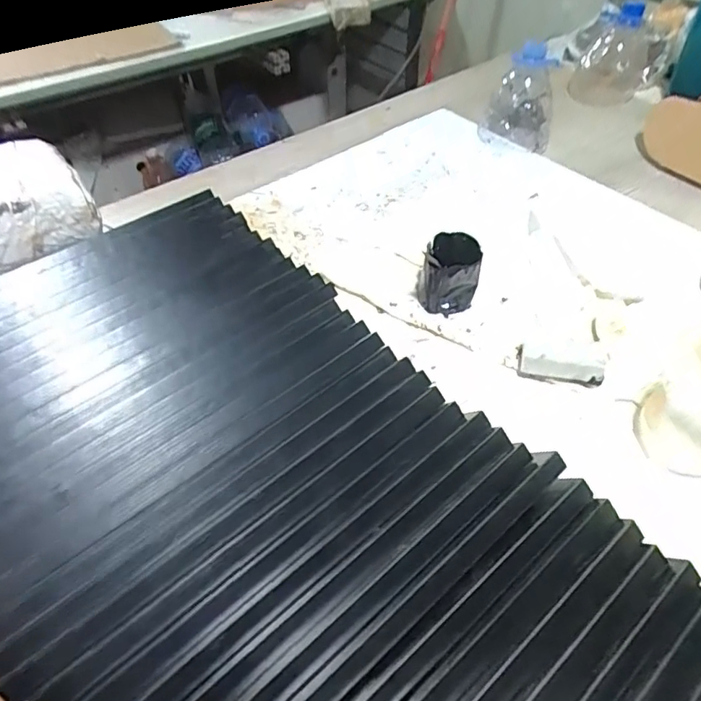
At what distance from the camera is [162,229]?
1.894 feet

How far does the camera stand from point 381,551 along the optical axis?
340 mm

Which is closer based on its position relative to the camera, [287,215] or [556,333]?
[556,333]

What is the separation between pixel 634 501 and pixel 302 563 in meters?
0.282

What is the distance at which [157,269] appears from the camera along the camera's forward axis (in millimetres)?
541

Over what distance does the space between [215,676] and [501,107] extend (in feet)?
2.426

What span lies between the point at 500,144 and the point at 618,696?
66.5 cm

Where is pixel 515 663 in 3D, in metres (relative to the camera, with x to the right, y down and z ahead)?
(0.091, 0.173, 0.294)

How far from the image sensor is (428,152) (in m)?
0.752

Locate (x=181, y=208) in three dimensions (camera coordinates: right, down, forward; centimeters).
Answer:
(-20.2, -17.0, 63.5)

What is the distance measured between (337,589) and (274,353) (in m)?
0.202

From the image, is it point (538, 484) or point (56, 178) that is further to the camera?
point (56, 178)

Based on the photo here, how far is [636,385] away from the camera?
18.21 inches

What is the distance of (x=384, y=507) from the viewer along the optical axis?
35.9 cm

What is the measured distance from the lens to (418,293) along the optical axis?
0.551 meters

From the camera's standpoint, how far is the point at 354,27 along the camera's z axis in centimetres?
117.8

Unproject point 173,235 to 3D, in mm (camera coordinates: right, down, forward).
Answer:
(-191, -124, 572)

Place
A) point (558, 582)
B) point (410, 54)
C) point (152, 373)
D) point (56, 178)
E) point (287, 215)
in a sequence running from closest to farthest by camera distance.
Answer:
point (558, 582), point (152, 373), point (56, 178), point (287, 215), point (410, 54)

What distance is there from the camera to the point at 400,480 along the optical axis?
0.371m

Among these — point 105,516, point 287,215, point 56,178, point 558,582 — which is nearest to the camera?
point 558,582

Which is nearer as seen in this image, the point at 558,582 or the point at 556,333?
the point at 558,582

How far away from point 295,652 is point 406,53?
1.488 m

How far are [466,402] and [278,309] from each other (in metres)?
0.189
